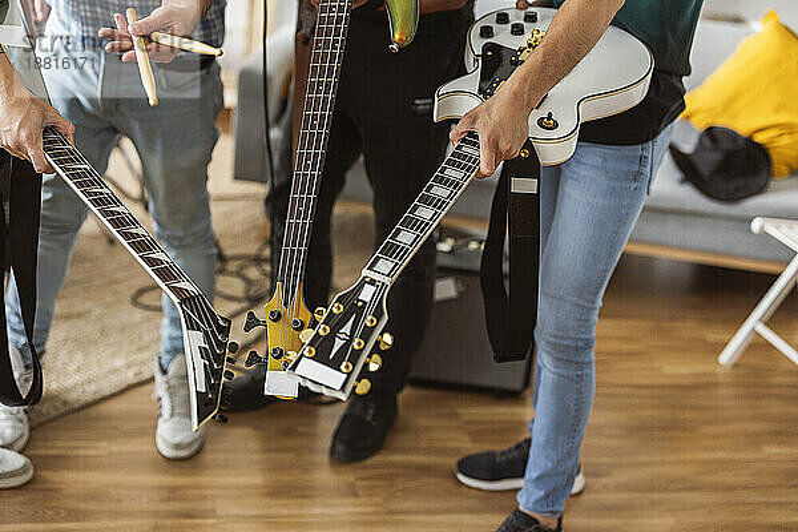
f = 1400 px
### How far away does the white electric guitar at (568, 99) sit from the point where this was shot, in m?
2.508 m

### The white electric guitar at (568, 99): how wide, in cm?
37.3 cm

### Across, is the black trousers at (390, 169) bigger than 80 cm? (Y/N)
N

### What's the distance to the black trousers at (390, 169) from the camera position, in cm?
304.8 cm

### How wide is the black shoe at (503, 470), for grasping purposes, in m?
0.094 m

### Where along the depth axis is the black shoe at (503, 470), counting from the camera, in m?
3.181 m

